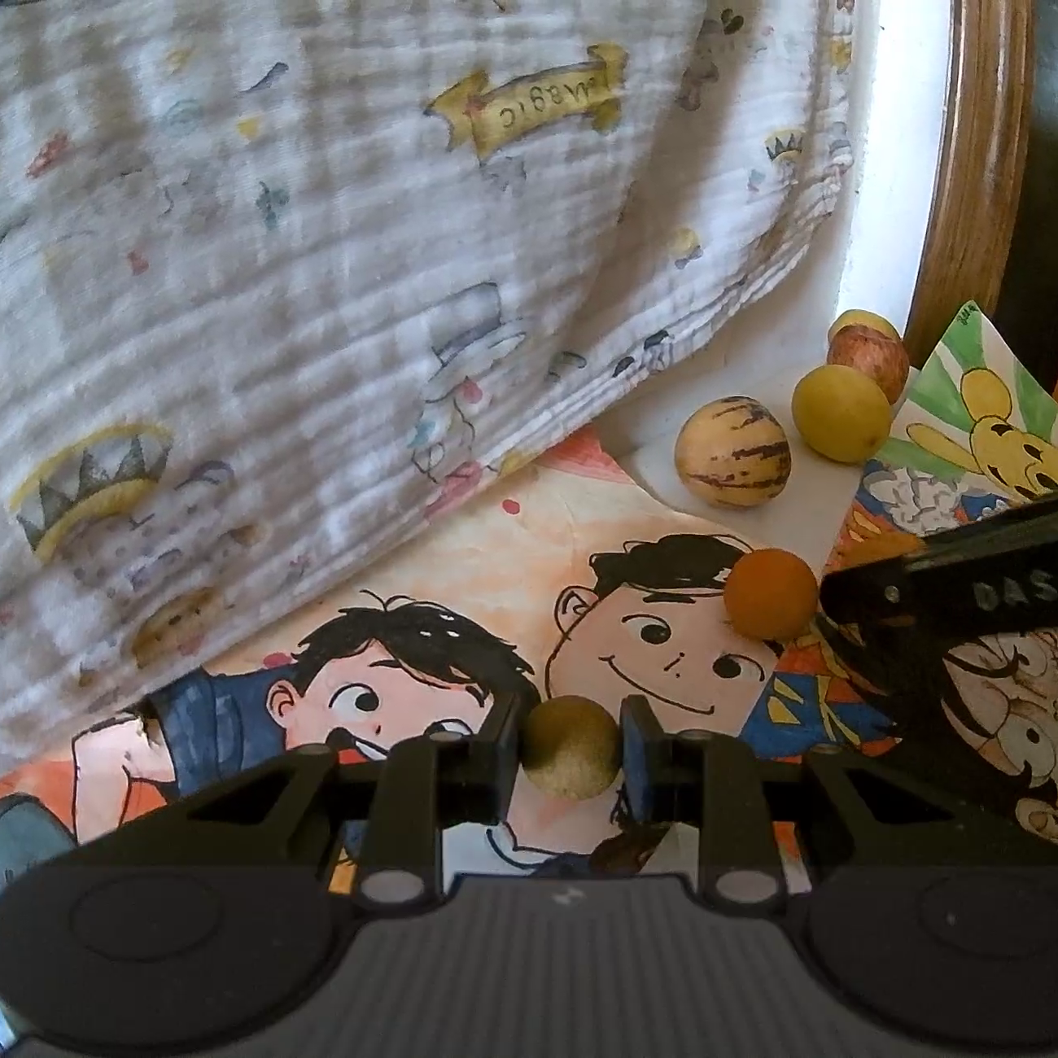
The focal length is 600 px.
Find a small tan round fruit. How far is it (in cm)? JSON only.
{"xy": [729, 453], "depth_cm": 25.1}
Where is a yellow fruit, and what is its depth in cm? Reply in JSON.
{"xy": [838, 405], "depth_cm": 30.3}
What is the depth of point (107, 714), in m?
0.124
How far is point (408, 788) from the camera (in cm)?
8.4
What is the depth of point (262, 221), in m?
0.096
